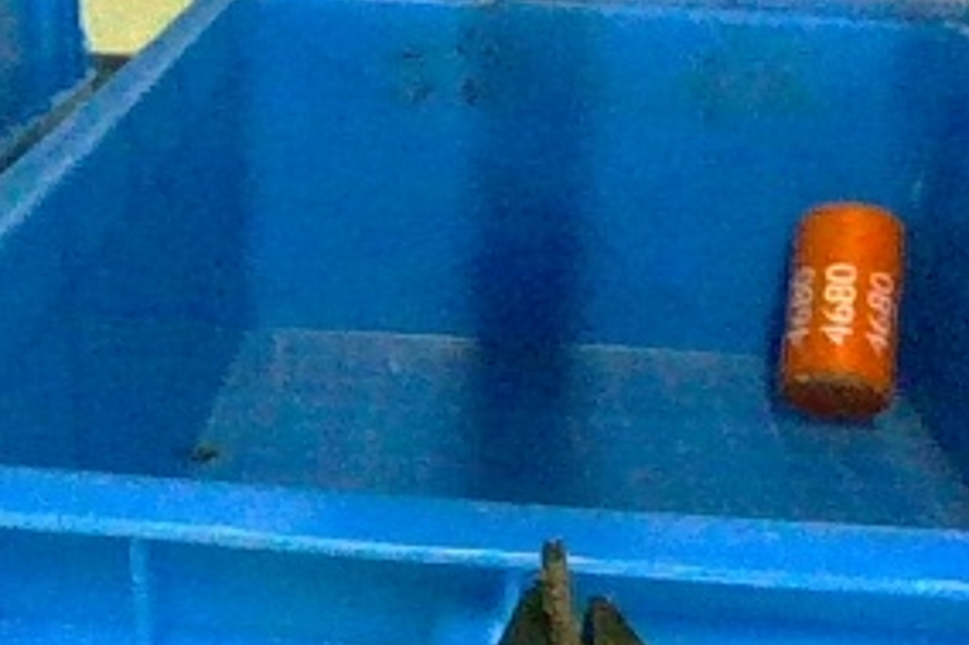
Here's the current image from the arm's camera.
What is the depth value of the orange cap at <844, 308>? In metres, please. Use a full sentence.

From the lens, the orange cap at <844, 308> is about 0.554 metres away.

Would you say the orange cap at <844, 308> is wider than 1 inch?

yes

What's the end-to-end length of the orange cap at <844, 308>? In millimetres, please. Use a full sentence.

The estimate for the length of the orange cap at <844, 308> is 92 millimetres.

